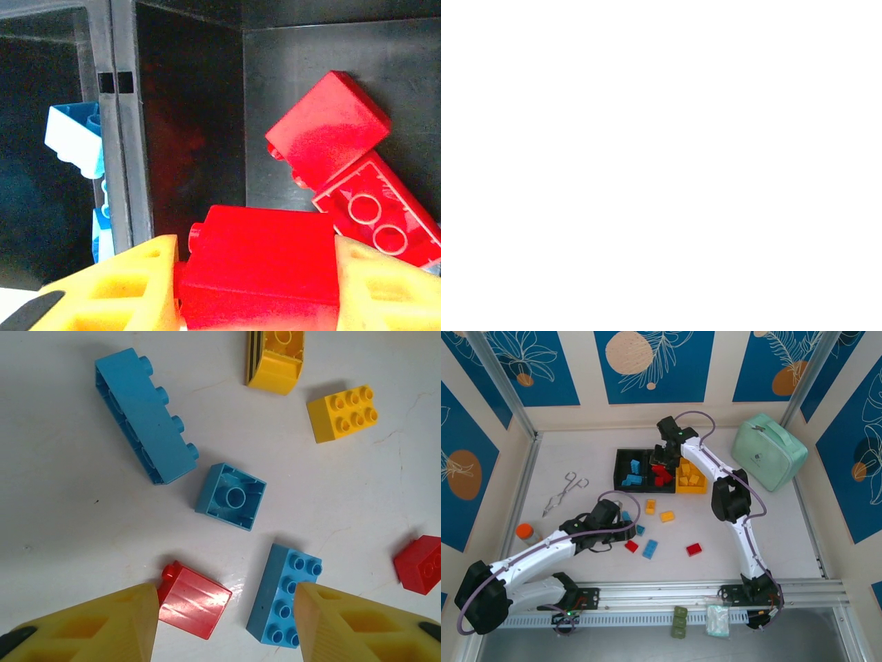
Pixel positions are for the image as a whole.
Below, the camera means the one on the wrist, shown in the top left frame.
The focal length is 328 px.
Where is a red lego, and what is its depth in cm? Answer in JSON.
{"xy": [257, 268], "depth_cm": 7.4}
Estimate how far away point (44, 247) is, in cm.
20.4
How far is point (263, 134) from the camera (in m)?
0.171
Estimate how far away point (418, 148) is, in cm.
14.2
